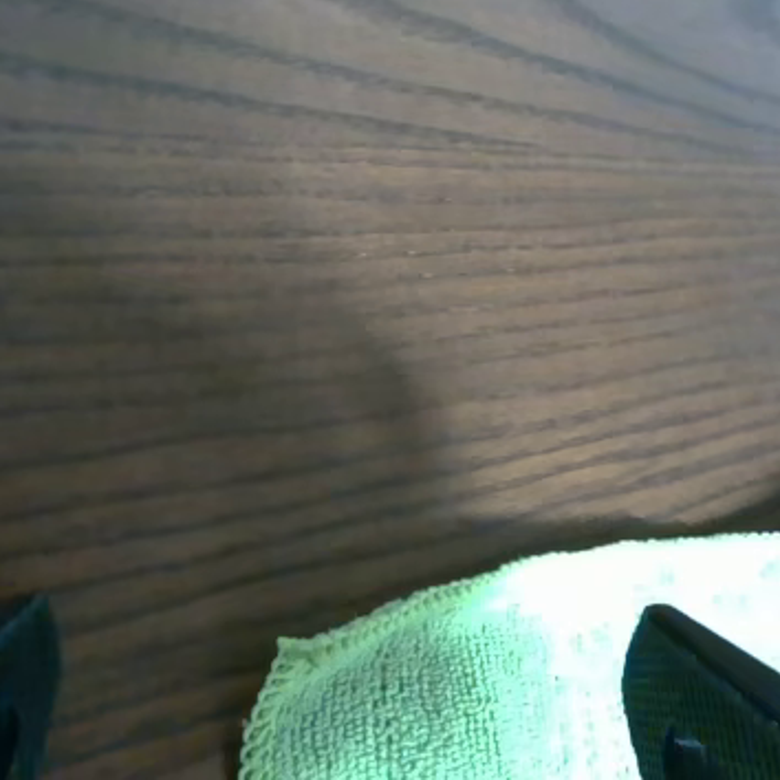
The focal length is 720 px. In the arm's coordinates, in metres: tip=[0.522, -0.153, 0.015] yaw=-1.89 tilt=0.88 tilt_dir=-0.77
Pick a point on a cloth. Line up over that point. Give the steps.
Cloth: pixel (459, 688)
Spot straight below the gripper: (266, 633)
Offset right in the picture ≈ 0.033 m
Offset up in the picture ≈ -0.009 m
Picture right, in the arm's axes = (cos(yaw), sin(yaw)) = (cos(-1.89), sin(-1.89)) = (-0.314, -0.949)
Picture up, in the arm's axes = (-sin(yaw), cos(yaw)) = (0.949, -0.314)
Move = offset right · picture right + offset up · picture up = 0.033 · (-0.314, -0.949) + (-0.009) · (0.949, -0.314) = (-0.019, -0.028) m
Goal = tip + move = (0.522, -0.153) + (-0.019, -0.028) = (0.503, -0.181) m
Distance to move = √((-0.019)² + (-0.028)²) = 0.034 m
Lined up to begin with (within 0.02 m)? 0.034 ≥ 0.02, so no
